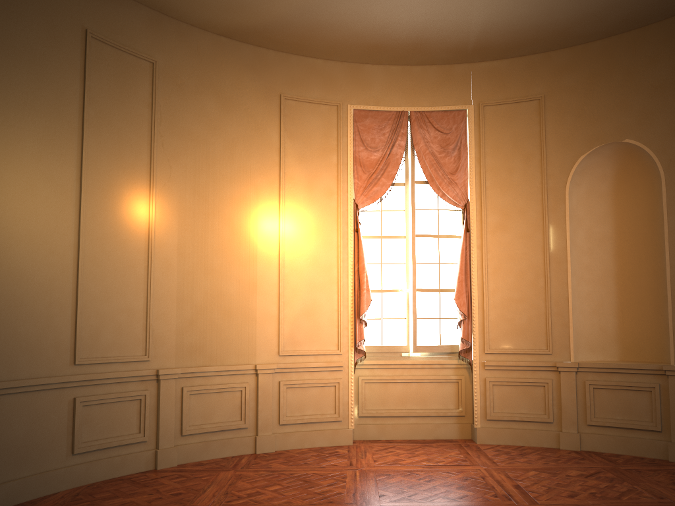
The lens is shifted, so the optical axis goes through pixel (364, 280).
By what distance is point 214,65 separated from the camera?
595 centimetres

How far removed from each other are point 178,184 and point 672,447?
526 cm

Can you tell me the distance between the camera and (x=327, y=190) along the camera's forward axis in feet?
21.2

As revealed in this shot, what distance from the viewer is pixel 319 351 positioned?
6263 millimetres

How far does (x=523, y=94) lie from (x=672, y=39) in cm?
149

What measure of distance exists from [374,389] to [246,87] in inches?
140

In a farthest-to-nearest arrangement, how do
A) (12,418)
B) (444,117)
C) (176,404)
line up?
(444,117) > (176,404) > (12,418)

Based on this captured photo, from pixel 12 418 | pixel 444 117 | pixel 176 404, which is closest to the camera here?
pixel 12 418

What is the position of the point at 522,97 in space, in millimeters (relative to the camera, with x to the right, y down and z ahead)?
(1750, -2027, 6480)

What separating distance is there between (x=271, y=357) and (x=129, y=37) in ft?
10.9

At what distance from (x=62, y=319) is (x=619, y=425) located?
5167 mm

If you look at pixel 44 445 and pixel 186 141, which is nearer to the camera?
pixel 44 445

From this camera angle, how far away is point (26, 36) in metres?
4.44

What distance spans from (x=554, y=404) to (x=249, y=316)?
10.8 ft

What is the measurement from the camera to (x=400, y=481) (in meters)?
4.78

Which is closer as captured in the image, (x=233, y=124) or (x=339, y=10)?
(x=339, y=10)

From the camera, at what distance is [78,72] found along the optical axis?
486 centimetres

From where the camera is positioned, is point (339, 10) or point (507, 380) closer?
point (339, 10)

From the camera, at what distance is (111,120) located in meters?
5.11

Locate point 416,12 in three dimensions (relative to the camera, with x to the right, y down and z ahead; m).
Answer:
(0.50, -2.56, 5.61)

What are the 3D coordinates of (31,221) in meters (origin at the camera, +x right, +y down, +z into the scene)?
(-2.52, -0.45, 4.43)

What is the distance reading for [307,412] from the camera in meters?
6.19

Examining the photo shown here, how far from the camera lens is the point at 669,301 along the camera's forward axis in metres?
5.57
